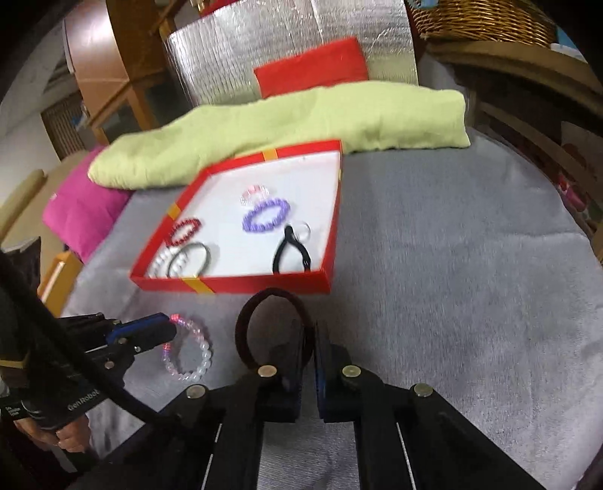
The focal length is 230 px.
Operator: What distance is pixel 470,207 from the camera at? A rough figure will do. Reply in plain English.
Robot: That's 8 inches.
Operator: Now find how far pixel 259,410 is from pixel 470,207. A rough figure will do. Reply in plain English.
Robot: Somewhere around 11 inches.
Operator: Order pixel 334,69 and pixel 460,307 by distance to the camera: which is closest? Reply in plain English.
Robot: Pixel 460,307 is the nearer one.
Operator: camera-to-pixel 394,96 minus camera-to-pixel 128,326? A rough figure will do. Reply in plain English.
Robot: 6 inches more distance.
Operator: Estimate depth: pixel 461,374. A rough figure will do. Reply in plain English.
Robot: The depth is 5 inches.
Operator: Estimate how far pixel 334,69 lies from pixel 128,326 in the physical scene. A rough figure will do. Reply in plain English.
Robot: Estimated: 34 inches.
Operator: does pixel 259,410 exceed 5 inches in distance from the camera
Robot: No.
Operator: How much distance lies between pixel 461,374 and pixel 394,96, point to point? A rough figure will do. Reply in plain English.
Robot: My estimate is 15 inches.
